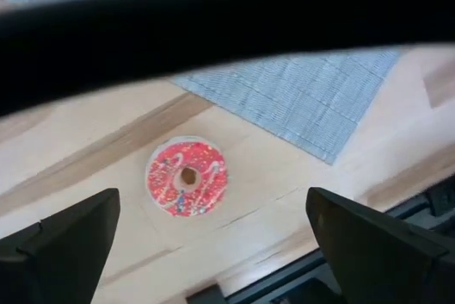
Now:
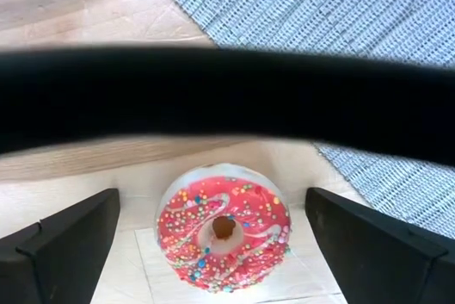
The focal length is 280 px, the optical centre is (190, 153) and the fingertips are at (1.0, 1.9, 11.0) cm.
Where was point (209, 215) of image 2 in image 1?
[174, 168]
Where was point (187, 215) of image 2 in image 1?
[162, 172]
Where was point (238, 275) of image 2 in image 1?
[205, 199]
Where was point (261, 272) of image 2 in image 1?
[218, 193]
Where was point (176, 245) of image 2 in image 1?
[162, 193]
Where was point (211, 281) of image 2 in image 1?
[190, 208]
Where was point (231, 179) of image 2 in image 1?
[180, 143]
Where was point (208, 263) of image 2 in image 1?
[185, 198]
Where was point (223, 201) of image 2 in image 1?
[179, 157]
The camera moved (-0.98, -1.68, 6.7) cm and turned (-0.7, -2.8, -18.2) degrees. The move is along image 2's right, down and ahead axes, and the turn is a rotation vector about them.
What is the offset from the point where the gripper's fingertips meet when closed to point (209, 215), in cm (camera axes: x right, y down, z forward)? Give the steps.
In image 1: (174, 168)
Lens distortion: small
Without the rotation = (174, 168) rotated by (0.7, 2.8, 18.2) degrees = (184, 161)
Shift in y = 161 − 215 = -54 px
Pixels from centre = 161 − 153 = 8 px
Depth = (focal length × move down − pixels from centre × move ahead) / shift = (280 × (-1.68) − 8 × 6.7) / (-54) = (-470.4 − 53.6) / (-54) = -524 / (-54) = 9.7 cm
Right of the camera = (x − centre x) × depth / focal length = (209 − 190) × 9.7 / 280 = 0.7 cm
Down from the camera = (y − centre y) × depth / focal length = (215 − 153) × 9.7 / 280 = 2.1 cm
From the fingertips = (right, down, depth) − fingertips = (0.7, 2.1, 9.7) − (1.0, 1.9, 11.0) = (-0.3, 0.2, -1.3) cm
Between the fingers? yes
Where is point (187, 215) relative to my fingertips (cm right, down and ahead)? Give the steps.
In image 1: (162, 172)
Lens distortion: small
Without the rotation = (162, 172) rotated by (0.7, 2.8, 18.2) degrees = (172, 161)
Shift in y = 161 − 215 = -54 px
Pixels from centre = 161 − 153 = 8 px
Depth = (focal length × move down − pixels from centre × move ahead) / shift = (280 × (-1.68) − 8 × 6.7) / (-54) = (-470.4 − 53.6) / (-54) = -524 / (-54) = 9.7 cm
Right of the camera = (x − centre x) × depth / focal length = (187 − 190) × 9.7 / 280 = -0.1 cm
Down from the camera = (y − centre y) × depth / focal length = (215 − 153) × 9.7 / 280 = 2.1 cm
From the fingertips = (right, down, depth) − fingertips = (-0.1, 2.1, 9.7) − (1.0, 1.9, 11.0) = (-1.1, 0.2, -1.3) cm
Between the fingers? yes
